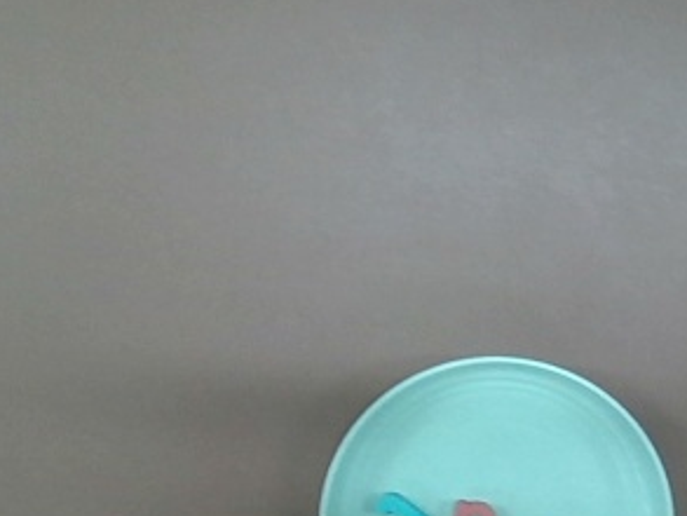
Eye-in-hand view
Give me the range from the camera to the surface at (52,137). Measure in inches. Approximately 21.5 inches.
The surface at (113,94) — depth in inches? Approximately 21.3 inches.
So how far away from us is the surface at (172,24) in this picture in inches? Approximately 21.1 inches.
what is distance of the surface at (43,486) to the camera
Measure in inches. Approximately 21.6 inches.
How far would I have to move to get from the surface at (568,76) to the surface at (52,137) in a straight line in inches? Approximately 11.5 inches.
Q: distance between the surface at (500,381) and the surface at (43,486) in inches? Approximately 11.0 inches.
